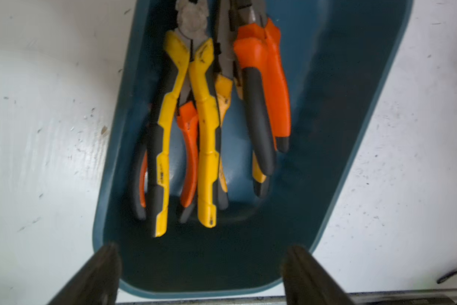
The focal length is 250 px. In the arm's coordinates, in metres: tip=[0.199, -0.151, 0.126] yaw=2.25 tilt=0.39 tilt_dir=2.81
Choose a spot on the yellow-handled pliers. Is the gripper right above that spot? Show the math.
Yellow-handled pliers: pixel (188, 41)
Spot straight below the gripper: (165, 170)
Gap right in the picture ≈ 0.021 m
Gap up in the picture ≈ 0.075 m
Picture right, in the arm's axes = (cos(yaw), sin(yaw)) = (cos(2.25), sin(2.25)) = (-0.628, 0.778)
Picture up, in the arm's axes = (-sin(yaw), cos(yaw)) = (-0.778, -0.628)
Move = gap right × picture right + gap up × picture up = 0.021 × (-0.628, 0.778) + 0.075 × (-0.778, -0.628) = (-0.072, -0.031) m
Target = tip + move = (0.199, -0.151) + (-0.072, -0.031) = (0.127, -0.182) m
Distance to move = √((-0.072)² + (-0.031)²) = 0.078 m
Lined up (within 0.02 m)? 0.078 ≥ 0.02, so no
